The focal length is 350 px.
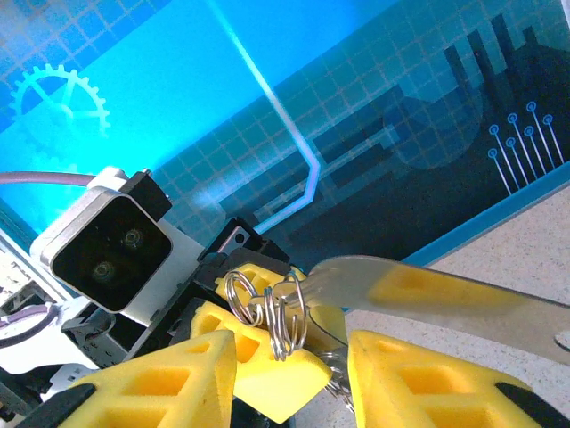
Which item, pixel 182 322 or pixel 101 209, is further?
pixel 182 322

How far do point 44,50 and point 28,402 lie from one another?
0.51m

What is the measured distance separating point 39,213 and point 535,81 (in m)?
0.92

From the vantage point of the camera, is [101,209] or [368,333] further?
[101,209]

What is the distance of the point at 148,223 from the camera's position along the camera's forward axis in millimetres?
160

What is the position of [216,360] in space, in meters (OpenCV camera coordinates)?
(-0.015, 0.031, 0.075)

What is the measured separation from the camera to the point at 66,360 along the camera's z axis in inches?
13.97

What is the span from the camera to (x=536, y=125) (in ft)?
2.08

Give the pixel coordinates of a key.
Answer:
[428, 295]

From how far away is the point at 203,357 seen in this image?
0.07 m

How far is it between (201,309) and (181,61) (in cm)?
52.0

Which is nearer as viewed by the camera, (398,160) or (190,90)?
(190,90)

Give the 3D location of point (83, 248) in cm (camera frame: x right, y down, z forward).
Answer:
(-8.3, 1.3, 14.2)

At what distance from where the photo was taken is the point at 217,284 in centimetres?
16.3

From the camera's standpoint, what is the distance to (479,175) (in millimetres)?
659

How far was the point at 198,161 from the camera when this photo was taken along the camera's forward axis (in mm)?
620

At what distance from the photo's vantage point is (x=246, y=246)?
207 mm

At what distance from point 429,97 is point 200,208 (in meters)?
0.45
